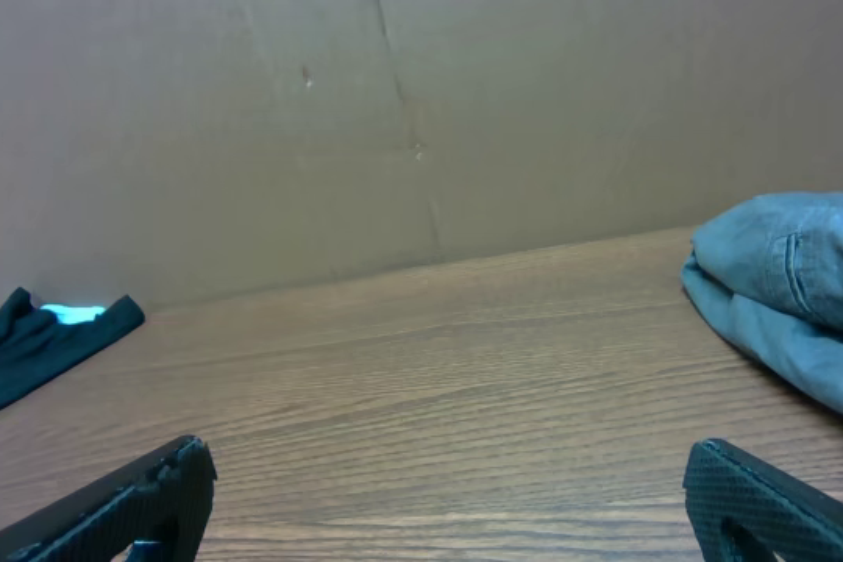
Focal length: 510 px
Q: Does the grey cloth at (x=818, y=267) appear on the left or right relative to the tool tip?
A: From the hand's current position, the grey cloth at (x=818, y=267) is to the right.
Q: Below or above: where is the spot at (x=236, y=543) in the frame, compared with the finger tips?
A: The spot at (x=236, y=543) appears below the finger tips in the frame.
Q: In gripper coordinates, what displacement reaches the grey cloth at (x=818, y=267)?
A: Measured from the fingertips in gripper coordinates, the grey cloth at (x=818, y=267) lies 23.3 cm right, 5.4 cm down and 22.2 cm forward.
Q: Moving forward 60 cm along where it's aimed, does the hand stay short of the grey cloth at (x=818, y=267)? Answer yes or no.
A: No.
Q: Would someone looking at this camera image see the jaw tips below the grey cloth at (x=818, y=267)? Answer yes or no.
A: Yes.
